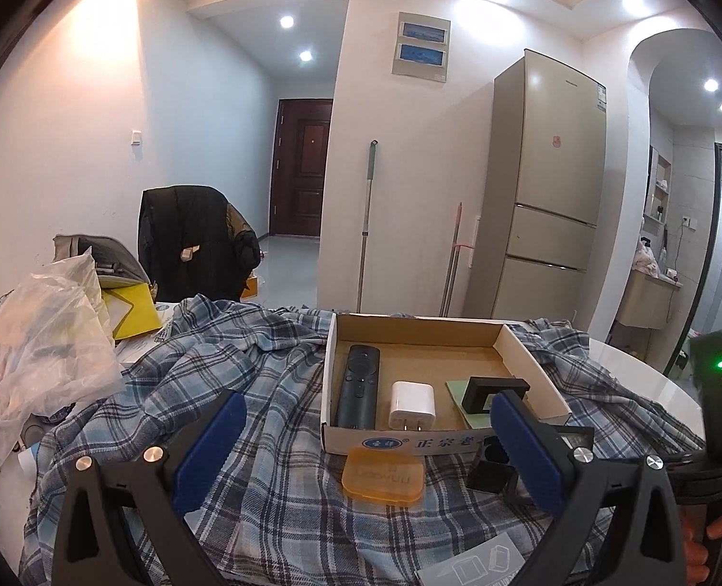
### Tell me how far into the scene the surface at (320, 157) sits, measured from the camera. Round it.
396cm

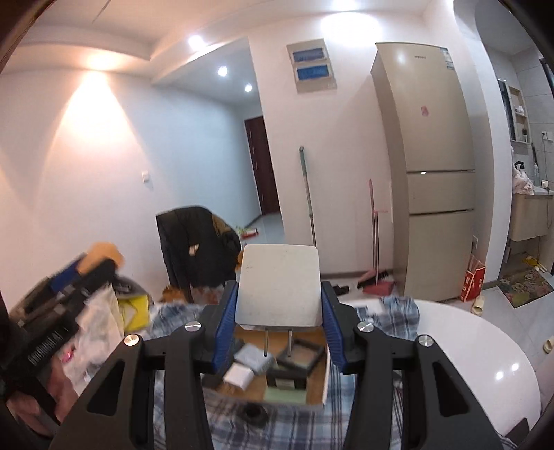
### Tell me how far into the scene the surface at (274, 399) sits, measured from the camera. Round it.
27cm

